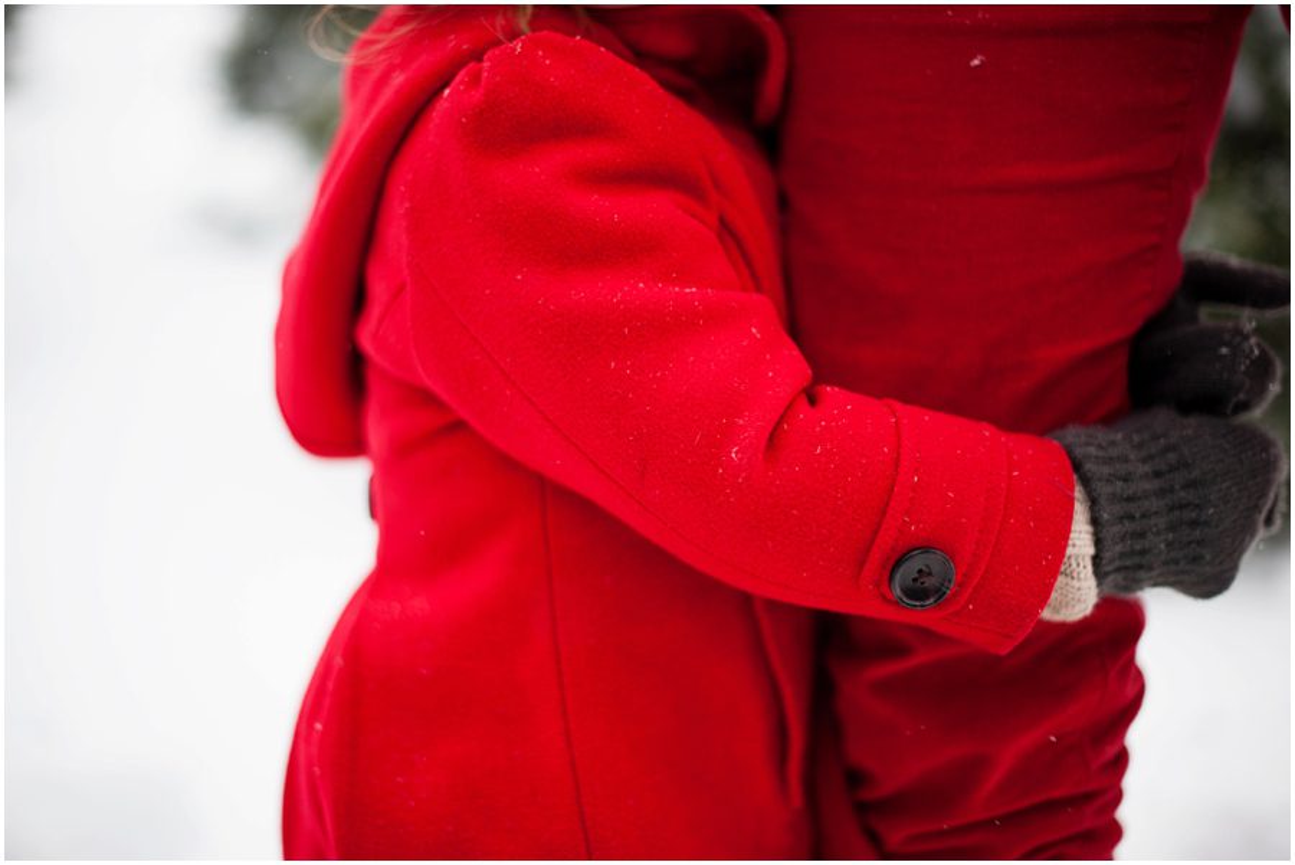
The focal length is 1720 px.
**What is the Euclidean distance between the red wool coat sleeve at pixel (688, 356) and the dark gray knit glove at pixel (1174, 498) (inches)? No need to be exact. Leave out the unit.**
11

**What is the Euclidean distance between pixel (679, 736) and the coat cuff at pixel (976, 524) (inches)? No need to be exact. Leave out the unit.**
8

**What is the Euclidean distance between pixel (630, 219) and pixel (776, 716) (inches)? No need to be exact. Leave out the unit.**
12

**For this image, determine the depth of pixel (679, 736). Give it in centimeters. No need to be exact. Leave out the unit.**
98

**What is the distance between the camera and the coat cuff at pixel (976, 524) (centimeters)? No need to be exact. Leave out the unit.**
89

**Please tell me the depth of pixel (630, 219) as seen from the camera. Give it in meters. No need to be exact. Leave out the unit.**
0.89

